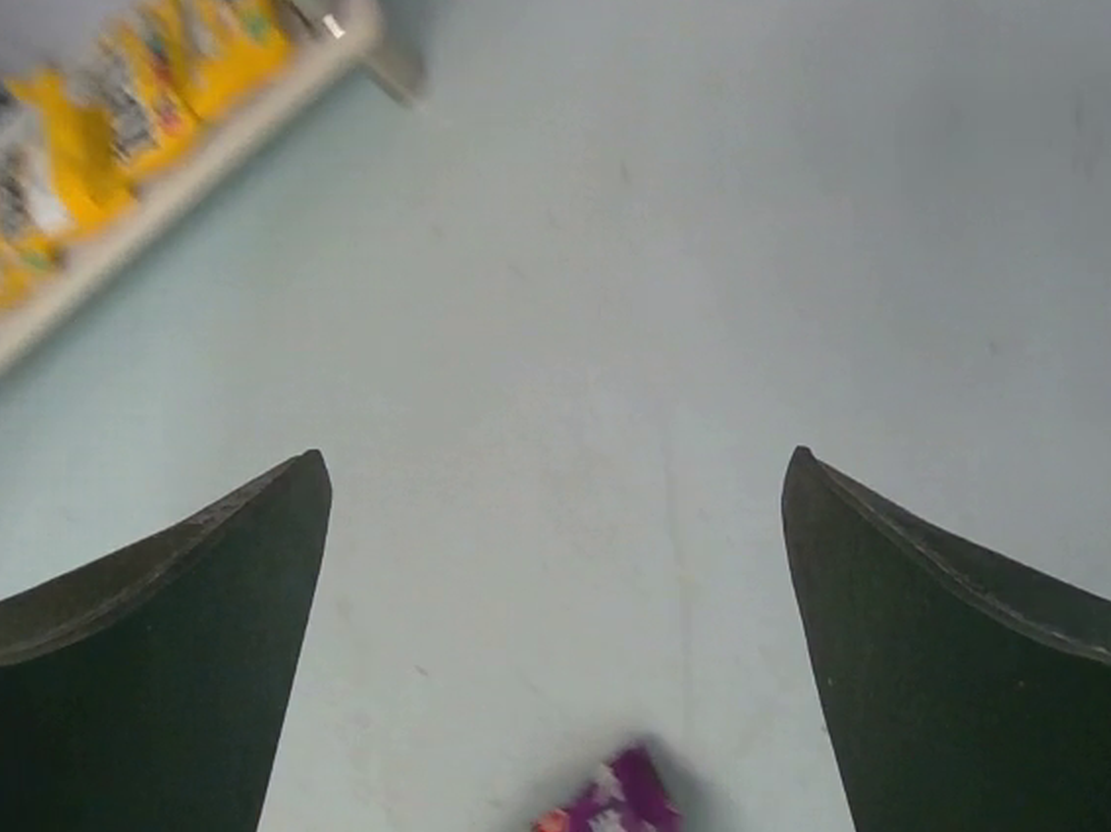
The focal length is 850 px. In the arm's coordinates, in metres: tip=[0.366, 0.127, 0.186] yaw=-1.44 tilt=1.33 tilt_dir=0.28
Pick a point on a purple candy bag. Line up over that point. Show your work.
Purple candy bag: at (625, 813)
Spot straight below the gripper: (817, 602)
Error right in the picture: about -0.064 m
Error up in the picture: about -0.065 m
Picture right, in the arm's axes = (cos(yaw), sin(yaw)) = (cos(-1.44), sin(-1.44)) = (0.130, -0.991)
Picture up, in the arm's axes = (-sin(yaw), cos(yaw)) = (0.991, 0.130)
Move = error right * picture right + error up * picture up = -0.064 * (0.130, -0.991) + (-0.065) * (0.991, 0.130) = (-0.073, 0.055) m
Goal = tip + move = (0.366, 0.127) + (-0.073, 0.055) = (0.293, 0.182) m
Length of the move = sqrt((-0.073)^2 + 0.055^2) = 0.091 m
Lined up before moving (within 0.02 m)? 0.091 >= 0.02, so no
